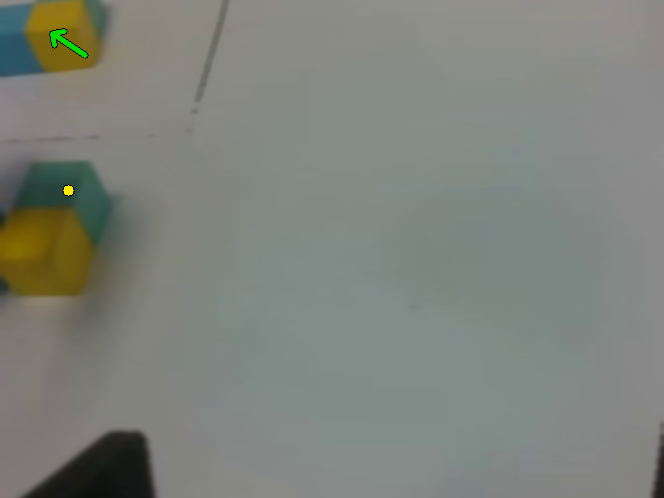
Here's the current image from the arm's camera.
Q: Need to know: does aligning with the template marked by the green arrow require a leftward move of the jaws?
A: Yep
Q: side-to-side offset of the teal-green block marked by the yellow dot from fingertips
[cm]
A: Should be 16.2 centimeters to the left.
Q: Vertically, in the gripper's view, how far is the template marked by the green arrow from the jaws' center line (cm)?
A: 4.8 centimeters up.
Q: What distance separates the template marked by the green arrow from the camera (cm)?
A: The template marked by the green arrow sits about 45.5 centimeters away.
